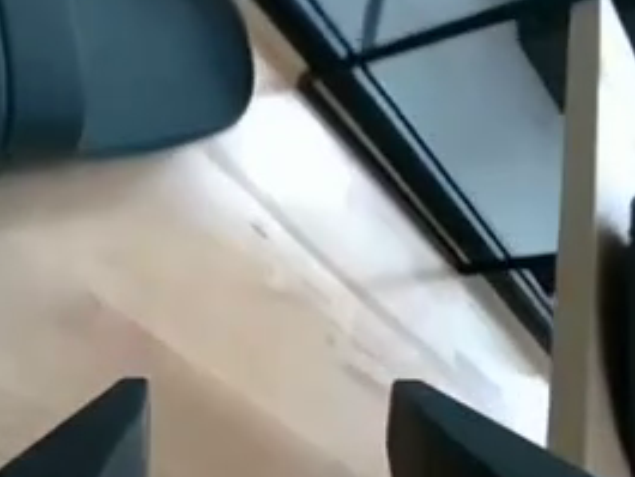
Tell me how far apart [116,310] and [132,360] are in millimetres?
20

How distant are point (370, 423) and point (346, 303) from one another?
67 millimetres

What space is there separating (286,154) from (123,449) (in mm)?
323

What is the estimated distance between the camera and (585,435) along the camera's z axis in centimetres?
24.4

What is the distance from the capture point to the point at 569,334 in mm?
265

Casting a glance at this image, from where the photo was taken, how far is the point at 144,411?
0.307 feet

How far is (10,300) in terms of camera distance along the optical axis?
0.812ft

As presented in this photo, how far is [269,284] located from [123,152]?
12.0 centimetres

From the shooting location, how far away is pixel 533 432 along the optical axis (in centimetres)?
61.5

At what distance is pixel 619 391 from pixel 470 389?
27.1cm

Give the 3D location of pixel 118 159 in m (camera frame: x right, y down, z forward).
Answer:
(-0.078, -0.031, 0.299)

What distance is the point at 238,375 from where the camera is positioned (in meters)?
0.34

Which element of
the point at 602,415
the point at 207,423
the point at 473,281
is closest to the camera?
the point at 602,415

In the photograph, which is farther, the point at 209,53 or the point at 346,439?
the point at 346,439

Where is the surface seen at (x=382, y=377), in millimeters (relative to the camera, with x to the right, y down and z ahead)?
(35, 79, 443)

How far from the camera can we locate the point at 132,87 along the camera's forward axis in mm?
272

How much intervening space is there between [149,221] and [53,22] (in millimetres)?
119

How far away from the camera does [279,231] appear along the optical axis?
15.01 inches

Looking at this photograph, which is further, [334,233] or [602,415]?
[334,233]

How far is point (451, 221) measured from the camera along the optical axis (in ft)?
1.72

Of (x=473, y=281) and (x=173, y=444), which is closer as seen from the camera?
(x=173, y=444)

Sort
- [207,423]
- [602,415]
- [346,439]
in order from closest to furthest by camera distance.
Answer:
[602,415]
[207,423]
[346,439]

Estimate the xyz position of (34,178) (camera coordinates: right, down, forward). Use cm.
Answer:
(-9.9, -2.1, 26.3)
